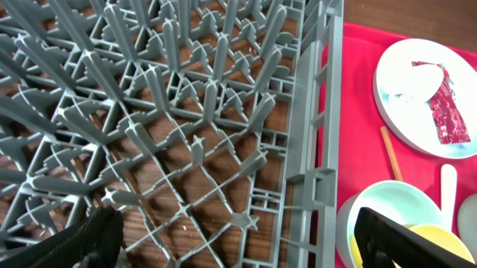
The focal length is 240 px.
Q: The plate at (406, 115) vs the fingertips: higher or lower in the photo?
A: Higher
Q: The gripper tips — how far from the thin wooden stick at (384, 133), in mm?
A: Around 302 mm
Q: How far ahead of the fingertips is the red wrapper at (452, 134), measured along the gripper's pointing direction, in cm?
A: Around 22.5 cm
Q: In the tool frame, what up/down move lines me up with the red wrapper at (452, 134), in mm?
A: Down: 72 mm
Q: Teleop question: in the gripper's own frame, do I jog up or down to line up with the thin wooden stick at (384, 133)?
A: Down
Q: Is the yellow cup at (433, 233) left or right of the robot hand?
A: Right
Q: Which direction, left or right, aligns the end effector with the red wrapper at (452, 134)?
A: Right
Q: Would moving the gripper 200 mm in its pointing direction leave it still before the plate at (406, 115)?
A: Yep
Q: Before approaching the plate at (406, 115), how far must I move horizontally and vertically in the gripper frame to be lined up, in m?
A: Right: 0.235 m / down: 0.051 m
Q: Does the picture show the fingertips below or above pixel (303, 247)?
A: Above
